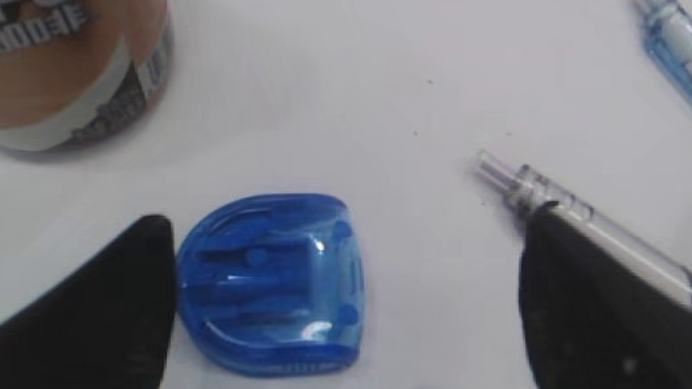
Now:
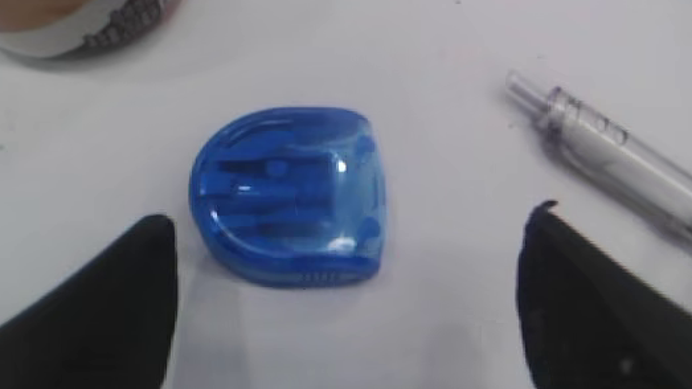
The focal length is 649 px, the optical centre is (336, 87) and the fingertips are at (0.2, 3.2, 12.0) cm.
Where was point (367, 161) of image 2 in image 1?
[344, 246]
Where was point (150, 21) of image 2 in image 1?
[136, 112]
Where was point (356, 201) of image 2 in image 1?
[334, 287]
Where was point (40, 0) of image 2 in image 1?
[30, 100]
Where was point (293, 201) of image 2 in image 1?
[273, 289]
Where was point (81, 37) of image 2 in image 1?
[69, 131]
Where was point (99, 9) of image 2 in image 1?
[87, 105]
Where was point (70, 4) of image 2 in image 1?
[59, 102]
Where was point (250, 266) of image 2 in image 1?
[233, 358]
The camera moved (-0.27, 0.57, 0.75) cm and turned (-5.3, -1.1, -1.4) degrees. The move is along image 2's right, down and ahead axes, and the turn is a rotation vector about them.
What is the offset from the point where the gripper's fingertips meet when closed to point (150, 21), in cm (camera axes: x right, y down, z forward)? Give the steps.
Same point in image 1: (136, 112)
Lens distortion: small
Without the rotation = (136, 112) rotated by (5.3, 1.1, 1.4) degrees = (150, 47)
Shift in y = 47 - 21 = 26 px
Pixels from centre = 47 - 87 = -40 px
Depth = (focal length · move down - pixels from centre · move ahead) / shift = (649 · 0.57 - (-40) · 0.75) / 26 = (369.93 - (-30)) / 26 = 399.93 / 26 = 15.4 cm
Right of the camera = (x - centre x) · depth / focal length = (150 - 336) · 15.4 / 649 = -4.4 cm
Down from the camera = (y - centre y) · depth / focal length = (21 - 87) · 15.4 / 649 = -1.6 cm
Offset = (right, down, depth) - fingertips = (-4.4, -1.6, 15.4) - (0.2, 3.2, 12.0) = (-4.6, -4.8, 3.4) cm
Would closing now pinch that exact spot? no
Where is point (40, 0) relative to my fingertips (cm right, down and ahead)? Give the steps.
Same point in image 1: (30, 100)
Lens distortion: small
Without the rotation = (30, 100) rotated by (5.3, 1.1, 1.4) degrees = (45, 33)
Shift in y = 33 - 0 = 33 px
Pixels from centre = 33 - 87 = -54 px
Depth = (focal length · move down - pixels from centre · move ahead) / shift = (649 · 0.57 - (-54) · 0.75) / 33 = (369.93 - (-40.5)) / 33 = 410.43 / 33 = 12.4 cm
Right of the camera = (x - centre x) · depth / focal length = (40 - 336) · 12.4 / 649 = -5.7 cm
Down from the camera = (y - centre y) · depth / focal length = (0 - 87) · 12.4 / 649 = -1.7 cm
Offset = (right, down, depth) - fingertips = (-5.7, -1.7, 12.4) - (0.2, 3.2, 12.0) = (-5.9, -4.9, 0.4) cm
Would closing now pinch that exact spot? no
